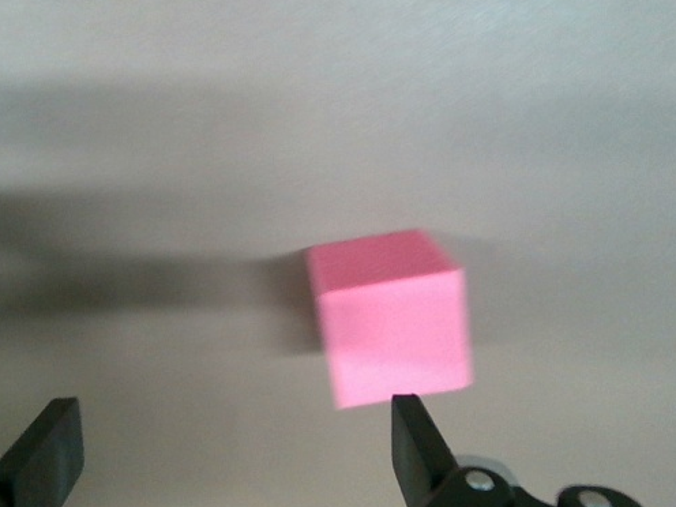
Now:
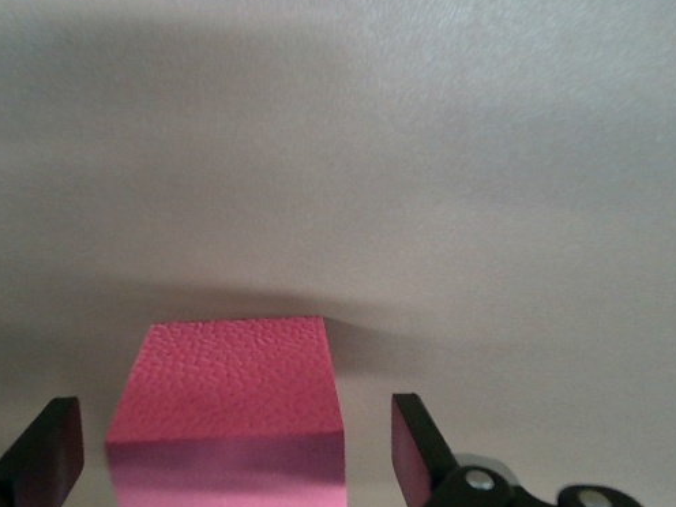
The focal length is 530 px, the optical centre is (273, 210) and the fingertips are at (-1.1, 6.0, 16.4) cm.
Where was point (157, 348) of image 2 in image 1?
[320, 255]
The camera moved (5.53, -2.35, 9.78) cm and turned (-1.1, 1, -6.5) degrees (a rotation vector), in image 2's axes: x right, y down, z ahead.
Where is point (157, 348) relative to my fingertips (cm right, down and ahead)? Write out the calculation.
In image 1: (320, 255)
Lens distortion: small
Without the rotation = (320, 255) rotated by (1.1, -1, 6.5) degrees = (306, 249)
Parallax in x = 306 − 157 = 149 px
Pixels from centre = 306 − 273 = 33 px
Depth = (focal length × move right − pixels from centre × move ahead) / parallax = (530 × 5.53 − 33 × 9.78) / 149 = (2930.9 − 322.74) / 149 = 2608.16 / 149 = 17.5 cm
Right of the camera = (x − centre x) × depth / focal length = (157 − 273) × 17.5 / 530 = -3.8 cm
Down from the camera = (y − centre y) × depth / focal length = (348 − 210) × 17.5 / 530 = 4.6 cm
From the fingertips = (right, down, depth) − fingertips = (-3.8, 4.6, 17.5) − (-1.1, 6.0, 16.4) = (-2.7, -1.4, 1.1) cm
Between the fingers? maybe
